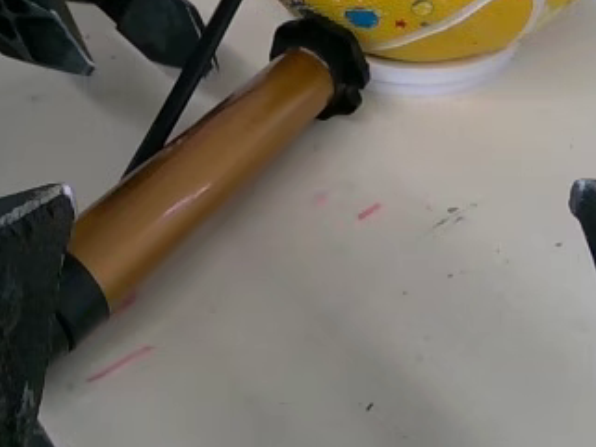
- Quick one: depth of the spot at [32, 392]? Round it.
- around 9 cm
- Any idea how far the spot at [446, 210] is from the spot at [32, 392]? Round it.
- around 22 cm
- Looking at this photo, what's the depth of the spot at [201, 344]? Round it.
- around 24 cm
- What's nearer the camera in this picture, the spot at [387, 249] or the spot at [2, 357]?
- the spot at [2, 357]
